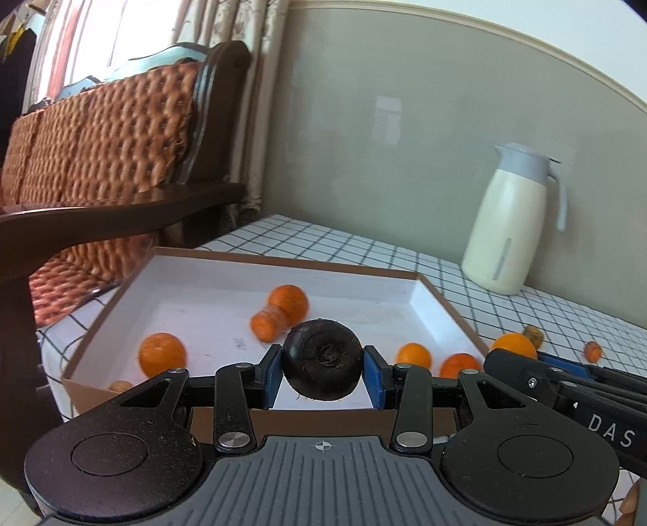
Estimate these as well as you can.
Does point (199, 103) lie beyond 100 centimetres of the camera? (Y/N) Answer: N.
Give me the depth of the dark fruit located at (322, 360). Use cm. Answer: 13.2 centimetres.
Need the closer of point (440, 152) and the box located at (453, 312) to the camera. Answer: The box located at (453, 312).
